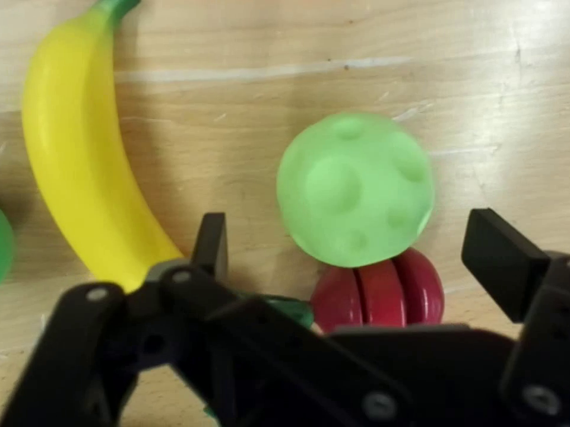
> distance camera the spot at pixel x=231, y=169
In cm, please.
21.4 cm
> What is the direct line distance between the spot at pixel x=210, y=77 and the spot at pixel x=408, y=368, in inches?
6.2 in
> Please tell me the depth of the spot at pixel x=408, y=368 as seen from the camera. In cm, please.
8.1 cm
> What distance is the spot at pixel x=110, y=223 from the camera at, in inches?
7.1 in
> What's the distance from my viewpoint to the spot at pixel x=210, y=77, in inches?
7.8 in
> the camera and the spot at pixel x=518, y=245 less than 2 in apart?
No
